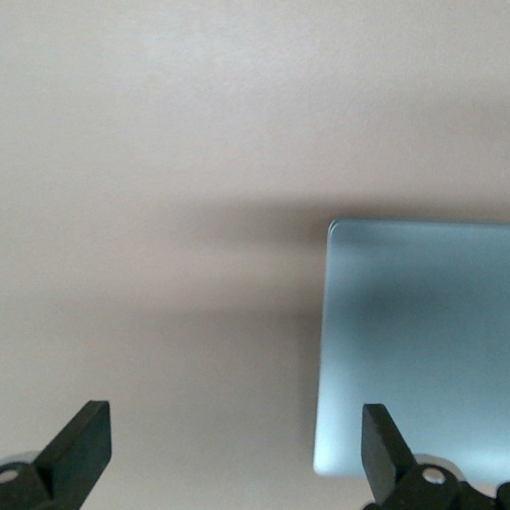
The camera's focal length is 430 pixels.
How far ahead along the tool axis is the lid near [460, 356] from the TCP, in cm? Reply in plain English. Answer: 14.6 cm forward.
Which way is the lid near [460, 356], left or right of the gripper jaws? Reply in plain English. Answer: From what I can see, right.
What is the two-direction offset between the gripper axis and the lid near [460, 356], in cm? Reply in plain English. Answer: Move 15.4 cm right and 2.8 cm down.
